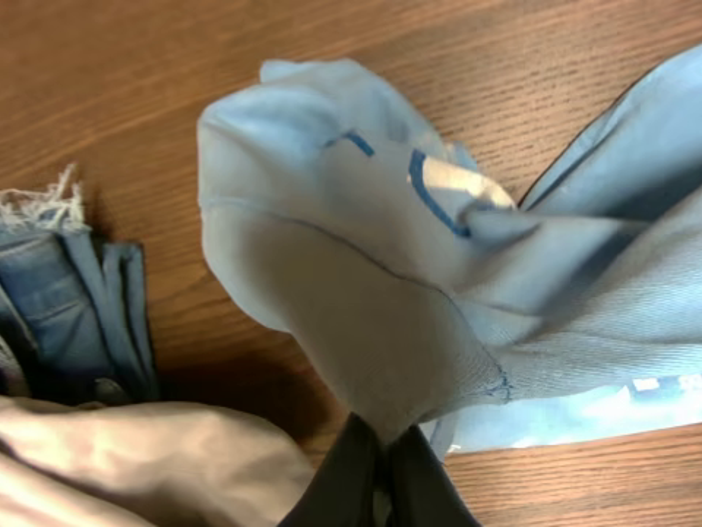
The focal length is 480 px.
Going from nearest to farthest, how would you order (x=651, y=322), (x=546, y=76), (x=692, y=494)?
(x=651, y=322) → (x=546, y=76) → (x=692, y=494)

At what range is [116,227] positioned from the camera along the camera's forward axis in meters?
0.302

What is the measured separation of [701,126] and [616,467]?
19.4 centimetres

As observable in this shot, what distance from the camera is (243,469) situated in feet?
0.765

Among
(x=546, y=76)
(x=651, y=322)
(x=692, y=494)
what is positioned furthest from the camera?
(x=692, y=494)

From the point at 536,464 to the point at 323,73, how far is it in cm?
25.2

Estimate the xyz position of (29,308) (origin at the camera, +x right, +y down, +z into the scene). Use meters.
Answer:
(-0.166, 0.023, 0.257)

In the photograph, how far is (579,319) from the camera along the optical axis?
22.0cm

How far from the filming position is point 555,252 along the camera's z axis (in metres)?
0.228

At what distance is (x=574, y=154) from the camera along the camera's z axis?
23.9 cm

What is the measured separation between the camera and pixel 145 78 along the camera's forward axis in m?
0.282

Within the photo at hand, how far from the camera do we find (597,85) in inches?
9.17

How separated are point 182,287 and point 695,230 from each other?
280 millimetres

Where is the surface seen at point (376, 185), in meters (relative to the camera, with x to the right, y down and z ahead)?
(0.013, -0.040, 0.241)

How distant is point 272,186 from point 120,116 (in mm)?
119

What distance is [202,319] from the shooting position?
30.2 centimetres

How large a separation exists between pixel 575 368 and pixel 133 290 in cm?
25.3

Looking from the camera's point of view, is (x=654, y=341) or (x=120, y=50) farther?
(x=120, y=50)

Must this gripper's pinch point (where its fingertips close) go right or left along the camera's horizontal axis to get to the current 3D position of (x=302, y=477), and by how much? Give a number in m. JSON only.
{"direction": "left", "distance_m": 0.030}

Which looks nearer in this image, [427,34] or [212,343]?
[427,34]

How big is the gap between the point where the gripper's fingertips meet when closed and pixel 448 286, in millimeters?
154

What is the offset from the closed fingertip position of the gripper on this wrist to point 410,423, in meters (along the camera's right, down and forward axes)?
(0.005, -0.005, -0.011)

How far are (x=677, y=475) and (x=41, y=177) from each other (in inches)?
16.64

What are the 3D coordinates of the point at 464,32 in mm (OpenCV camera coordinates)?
(59, -119, 242)

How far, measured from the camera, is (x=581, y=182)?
23.5cm

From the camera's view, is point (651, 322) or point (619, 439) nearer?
point (651, 322)

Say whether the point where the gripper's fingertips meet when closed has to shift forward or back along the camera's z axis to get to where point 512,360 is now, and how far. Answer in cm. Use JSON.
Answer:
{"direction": "forward", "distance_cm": 13.7}
